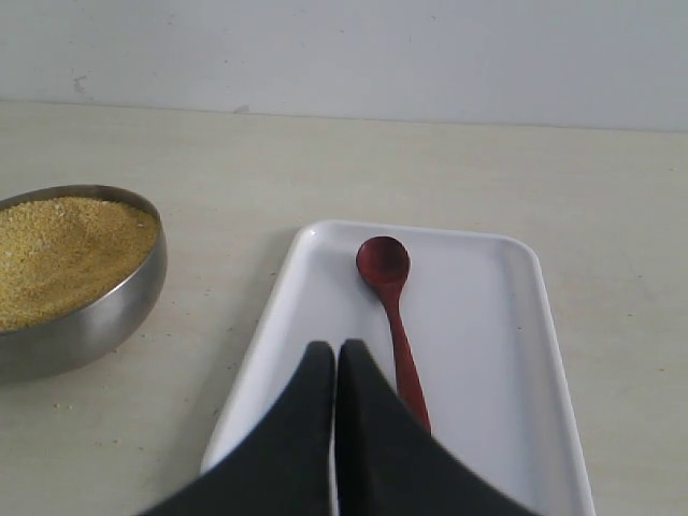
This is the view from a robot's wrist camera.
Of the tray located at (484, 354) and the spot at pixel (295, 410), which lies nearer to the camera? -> Between the tray located at (484, 354) and the spot at pixel (295, 410), the one closer to the camera is the spot at pixel (295, 410).
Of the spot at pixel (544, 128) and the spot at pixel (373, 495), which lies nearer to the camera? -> Between the spot at pixel (544, 128) and the spot at pixel (373, 495), the one closer to the camera is the spot at pixel (373, 495).
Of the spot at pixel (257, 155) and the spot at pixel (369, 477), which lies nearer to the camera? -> Between the spot at pixel (257, 155) and the spot at pixel (369, 477), the one closer to the camera is the spot at pixel (369, 477).
